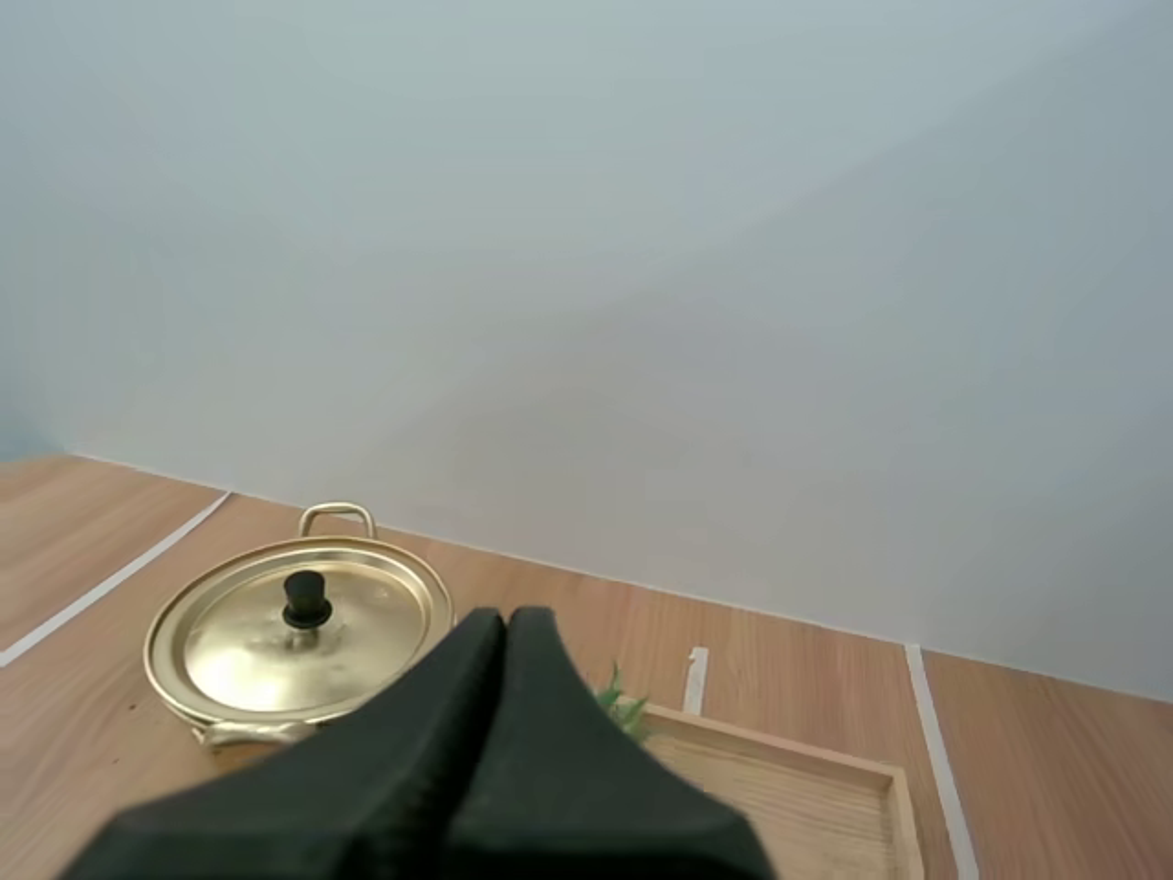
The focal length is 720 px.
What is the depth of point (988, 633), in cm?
54.6
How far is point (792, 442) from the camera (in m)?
0.517
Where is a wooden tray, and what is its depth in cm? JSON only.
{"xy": [829, 814], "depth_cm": 41.3}
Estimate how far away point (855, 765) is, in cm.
42.9
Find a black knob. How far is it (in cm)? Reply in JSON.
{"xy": [306, 605], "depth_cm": 41.1}
